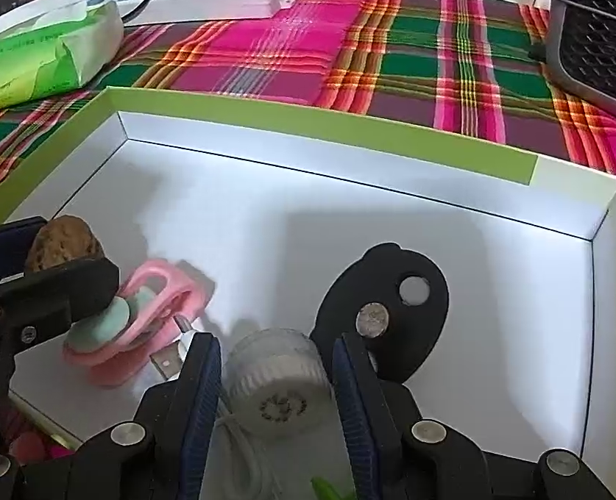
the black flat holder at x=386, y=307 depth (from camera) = 126mm
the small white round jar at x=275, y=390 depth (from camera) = 112mm
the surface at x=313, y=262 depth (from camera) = 169mm
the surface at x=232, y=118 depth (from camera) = 193mm
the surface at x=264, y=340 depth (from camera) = 121mm
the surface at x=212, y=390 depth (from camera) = 101mm
